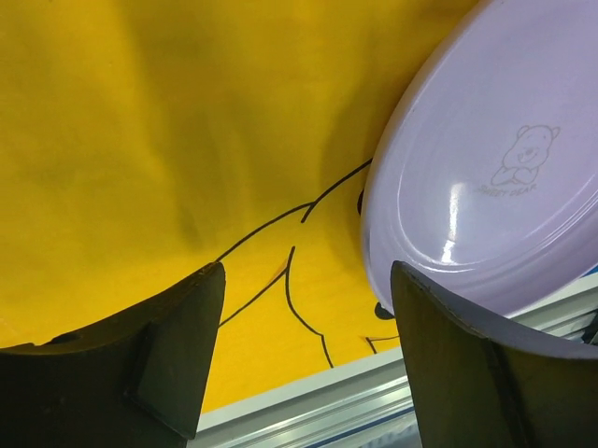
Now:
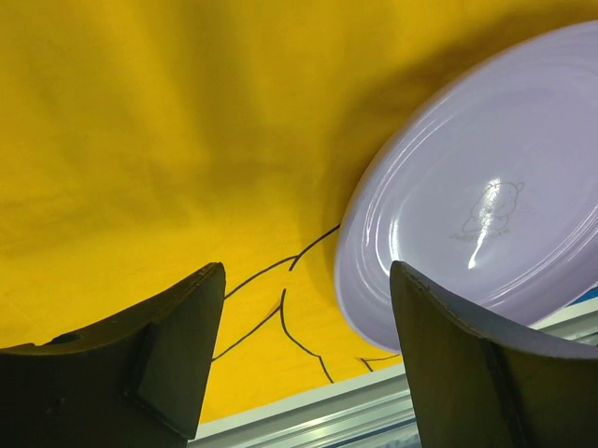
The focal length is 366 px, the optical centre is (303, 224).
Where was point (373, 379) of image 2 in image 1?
[375, 363]
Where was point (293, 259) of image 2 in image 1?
[308, 206]
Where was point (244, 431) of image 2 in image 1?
[229, 428]
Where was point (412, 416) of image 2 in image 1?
[409, 407]
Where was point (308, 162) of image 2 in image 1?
[339, 74]
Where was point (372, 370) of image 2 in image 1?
[376, 351]
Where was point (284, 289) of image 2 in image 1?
[293, 247]
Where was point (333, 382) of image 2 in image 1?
[333, 366]
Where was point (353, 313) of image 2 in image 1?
[376, 272]
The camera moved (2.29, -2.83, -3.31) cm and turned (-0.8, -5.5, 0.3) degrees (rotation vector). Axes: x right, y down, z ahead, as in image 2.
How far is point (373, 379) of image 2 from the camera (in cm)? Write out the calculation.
In image 1: (375, 363)
Lens distortion: small
Corrected for the turn = (375, 363) rotated by (0.8, 5.5, -0.3) degrees = (413, 360)
Shift in x = 413 − 373 = 40 px
Pixels from centre = 413 − 303 = 110 px
Depth = (focal length × move right − pixels from centre × move ahead) / shift = (366 × 2.29 − 110 × (-3.31)) / 40 = (838.14 − (-364.1)) / 40 = 1202.24 / 40 = 30.1 cm
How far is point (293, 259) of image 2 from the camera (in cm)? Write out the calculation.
In image 1: (308, 206)
Lens distortion: small
Corrected for the turn = (308, 206) rotated by (0.8, 5.5, -0.3) degrees = (343, 201)
Shift in y = 201 − 259 = -58 px
Pixels from centre = 201 − 224 = -23 px
Depth = (focal length × move down − pixels from centre × move ahead) / shift = (366 × (-2.83) − (-23) × (-3.31)) / (-58) = (-1035.78 − 76.13) / (-58) = -1111.91 / (-58) = 19.2 cm
